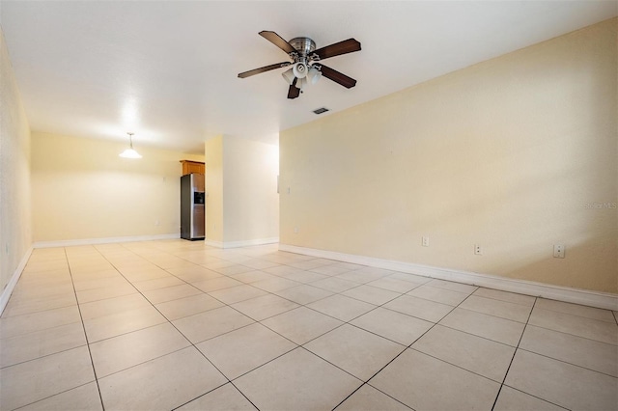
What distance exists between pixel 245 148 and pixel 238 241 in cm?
216

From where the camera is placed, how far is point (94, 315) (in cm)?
204

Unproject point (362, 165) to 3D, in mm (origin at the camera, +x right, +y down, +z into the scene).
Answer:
(828, -619, 3873)

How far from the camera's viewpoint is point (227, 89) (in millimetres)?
3367

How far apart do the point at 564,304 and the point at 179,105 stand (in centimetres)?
523

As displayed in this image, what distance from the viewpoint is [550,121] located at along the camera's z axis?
2416 mm

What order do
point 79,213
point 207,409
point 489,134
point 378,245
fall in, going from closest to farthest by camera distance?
point 207,409, point 489,134, point 378,245, point 79,213

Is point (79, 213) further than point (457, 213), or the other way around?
point (79, 213)

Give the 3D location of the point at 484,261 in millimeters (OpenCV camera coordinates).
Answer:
(1936, 624, 2770)

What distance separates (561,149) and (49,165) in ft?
28.3

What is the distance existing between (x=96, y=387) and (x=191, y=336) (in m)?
0.54

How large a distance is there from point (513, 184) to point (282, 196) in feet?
12.5

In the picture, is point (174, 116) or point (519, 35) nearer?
point (519, 35)

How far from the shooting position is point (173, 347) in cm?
157

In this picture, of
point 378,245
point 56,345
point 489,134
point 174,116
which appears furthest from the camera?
point 174,116

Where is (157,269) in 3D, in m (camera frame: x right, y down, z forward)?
(-2.14, 0.91, 3.55)

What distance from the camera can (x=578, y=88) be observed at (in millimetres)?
2303

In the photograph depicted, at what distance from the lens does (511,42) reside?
2467 mm

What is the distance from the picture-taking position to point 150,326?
1.85 metres

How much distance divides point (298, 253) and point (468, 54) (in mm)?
3853

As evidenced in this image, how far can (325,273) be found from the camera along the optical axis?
3.37 metres

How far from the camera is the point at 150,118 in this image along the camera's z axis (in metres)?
4.43

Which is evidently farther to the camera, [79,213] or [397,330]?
[79,213]
